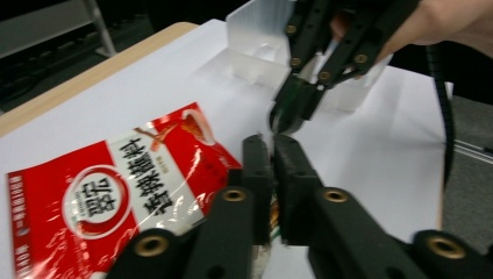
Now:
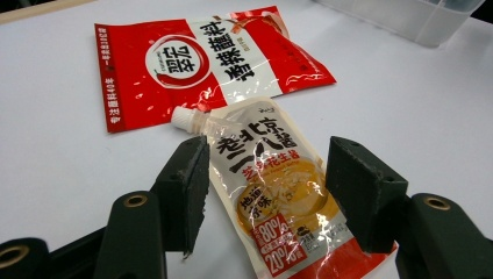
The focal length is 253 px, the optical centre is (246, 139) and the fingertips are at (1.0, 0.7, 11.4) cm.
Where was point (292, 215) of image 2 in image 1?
out of view
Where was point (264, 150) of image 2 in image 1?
out of view
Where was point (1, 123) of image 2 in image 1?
out of view
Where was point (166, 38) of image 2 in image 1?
[85, 173]
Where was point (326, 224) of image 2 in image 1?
out of view
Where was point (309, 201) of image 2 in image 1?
out of view
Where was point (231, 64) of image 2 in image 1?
[151, 193]
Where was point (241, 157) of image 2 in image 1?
out of view
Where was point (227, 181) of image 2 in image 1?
out of view
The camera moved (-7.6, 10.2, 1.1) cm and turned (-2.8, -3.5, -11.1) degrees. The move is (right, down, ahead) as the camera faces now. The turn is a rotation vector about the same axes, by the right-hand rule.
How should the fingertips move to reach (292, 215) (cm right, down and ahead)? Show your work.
In image 1: out of view, so can't triangulate
Estimated depth ≈ 15.9 cm
Right of the camera = (x - centre x) × depth / focal length = (292 - 246) × 15.9 / 253 = 2.9 cm
Down from the camera = (y - centre y) × depth / focal length = (215 - 139) × 15.9 / 253 = 4.8 cm
Offset = (right, down, depth) - fingertips = (2.9, 4.8, 15.9) - (1.0, 0.7, 11.4) = (1.9, 4.1, 4.5) cm
Would the fingertips close on that exact spot? no
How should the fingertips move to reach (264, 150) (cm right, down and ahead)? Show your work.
In image 1: out of view, so can't triangulate
Estimated depth ≈ 18.5 cm
Right of the camera = (x - centre x) × depth / focal length = (264 - 246) × 18.5 / 253 = 1.3 cm
Down from the camera = (y - centre y) × depth / focal length = (150 - 139) × 18.5 / 253 = 0.8 cm
Offset = (right, down, depth) - fingertips = (1.3, 0.8, 18.5) - (1.0, 0.7, 11.4) = (0.3, 0.1, 7.1) cm
Would the fingertips close on that exact spot? no
